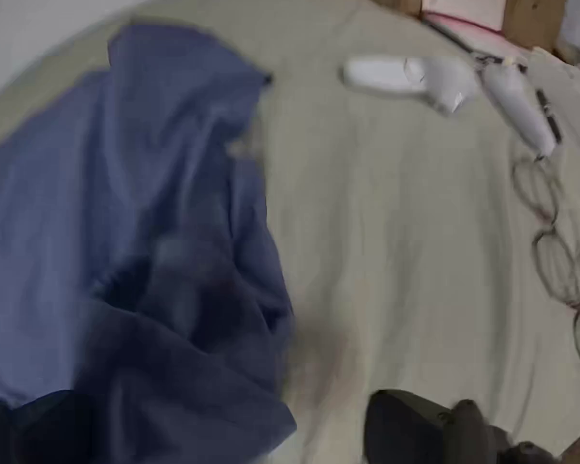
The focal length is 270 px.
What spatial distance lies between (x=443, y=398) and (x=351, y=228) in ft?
0.37

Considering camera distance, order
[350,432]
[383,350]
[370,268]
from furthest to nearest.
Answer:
[370,268] > [383,350] > [350,432]

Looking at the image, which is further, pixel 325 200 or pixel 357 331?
pixel 325 200

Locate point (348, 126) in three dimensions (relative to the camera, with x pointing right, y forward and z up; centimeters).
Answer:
(4.9, 21.2, 8.5)

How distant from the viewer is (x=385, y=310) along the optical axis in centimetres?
14.4

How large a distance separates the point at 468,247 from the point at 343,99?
0.16 metres

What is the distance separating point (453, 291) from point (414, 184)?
77mm

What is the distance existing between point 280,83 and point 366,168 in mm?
124

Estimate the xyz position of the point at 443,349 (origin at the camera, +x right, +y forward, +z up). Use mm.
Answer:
(91, 132, -61)

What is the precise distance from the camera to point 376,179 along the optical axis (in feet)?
0.61

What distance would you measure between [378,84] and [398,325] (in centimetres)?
21.4

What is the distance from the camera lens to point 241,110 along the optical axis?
21.6 centimetres

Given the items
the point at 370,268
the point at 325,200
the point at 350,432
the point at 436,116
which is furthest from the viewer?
the point at 436,116

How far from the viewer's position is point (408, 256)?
159 mm

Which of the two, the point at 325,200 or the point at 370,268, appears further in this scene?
the point at 325,200

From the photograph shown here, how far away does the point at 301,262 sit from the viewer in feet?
0.52

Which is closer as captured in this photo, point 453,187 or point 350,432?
point 350,432

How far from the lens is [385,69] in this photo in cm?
22.9

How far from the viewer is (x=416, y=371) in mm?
127

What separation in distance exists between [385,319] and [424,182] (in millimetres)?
104

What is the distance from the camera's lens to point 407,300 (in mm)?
146

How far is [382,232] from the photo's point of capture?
0.547 ft

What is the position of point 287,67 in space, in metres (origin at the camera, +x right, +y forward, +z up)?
(0.006, 0.256, 0.170)
